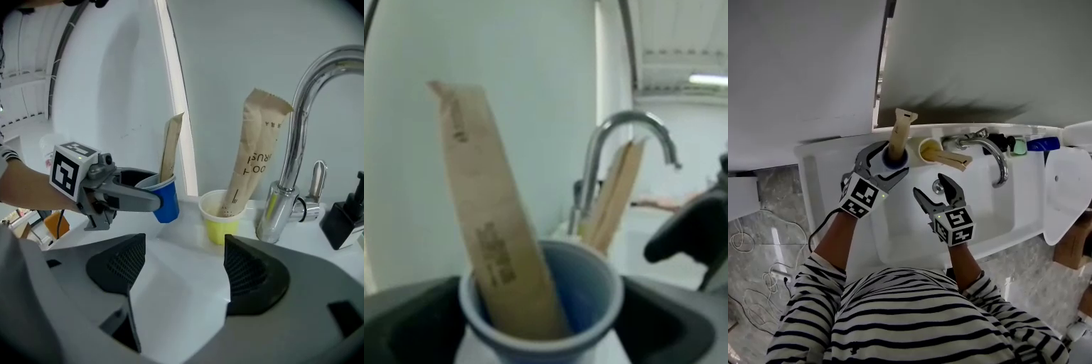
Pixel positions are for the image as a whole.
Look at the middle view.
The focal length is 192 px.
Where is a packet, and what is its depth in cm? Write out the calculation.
Position in the image: (491, 221)
Opposite edges: (458, 223), (521, 201)
Apparent span = sqrt((521 - 458)**2 + (223 - 201)**2) = 67 px
Real span ~ 3.3 cm
Distance = focal length * real span / apparent span = 192 * 3.3 / 67 = 9.5 cm
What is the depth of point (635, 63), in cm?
279.8
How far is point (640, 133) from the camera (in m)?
4.092
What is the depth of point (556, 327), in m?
0.080
